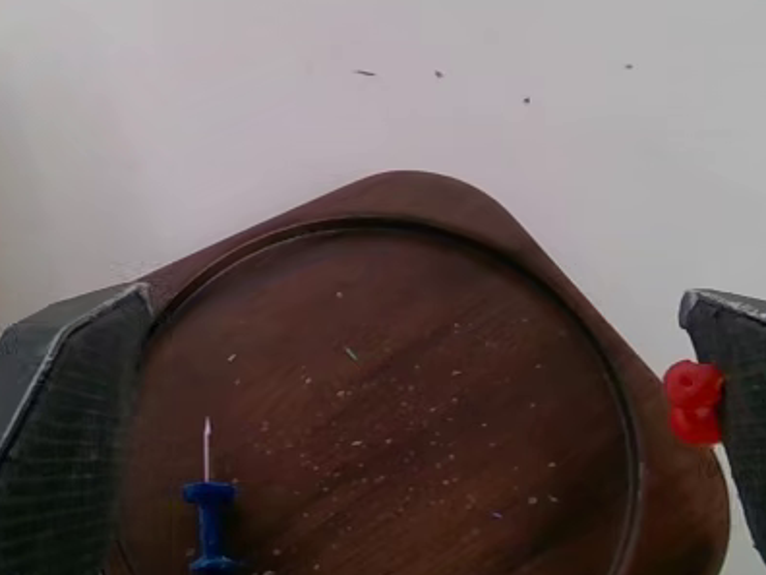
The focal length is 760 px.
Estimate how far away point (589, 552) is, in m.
0.114
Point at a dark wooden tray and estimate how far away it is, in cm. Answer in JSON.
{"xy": [412, 194], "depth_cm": 15.8}
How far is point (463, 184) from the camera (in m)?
0.159
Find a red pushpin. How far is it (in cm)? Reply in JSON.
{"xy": [693, 403], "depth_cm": 9.7}
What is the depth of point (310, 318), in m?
0.143
